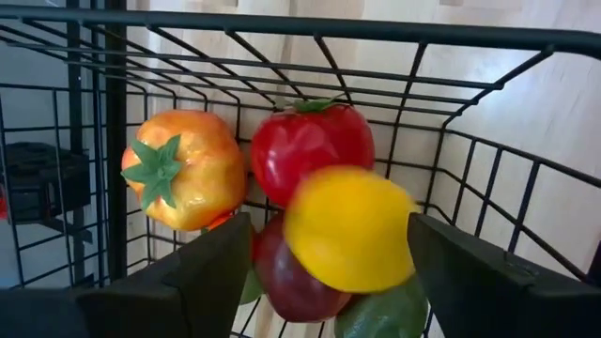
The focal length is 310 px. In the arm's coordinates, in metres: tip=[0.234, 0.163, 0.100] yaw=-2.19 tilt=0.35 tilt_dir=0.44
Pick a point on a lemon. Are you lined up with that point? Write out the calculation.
Lemon: at (349, 228)
Going straight down, the gripper lands at: (341, 209)
Gap right in the image ≈ 0.004 m
Gap up in the image ≈ -0.007 m
Image right, in the arm's axes = (cos(yaw), sin(yaw)) = (cos(-2.19), sin(-2.19)) = (-0.580, -0.814)
Image up, in the arm's axes = (-sin(yaw), cos(yaw)) = (0.814, -0.580)
Move = gap right × image right + gap up × image up = 0.004 × (-0.580, -0.814) + (-0.007) × (0.814, -0.580) = (-0.008, 0.001) m
New position = tip + move = (0.234, 0.163) + (-0.008, 0.001) = (0.226, 0.164) m
Length of the move = √((-0.008)² + 0.001²) = 0.008 m
Lined up (within 0.02 m)? 0.008 < 0.02, so yes
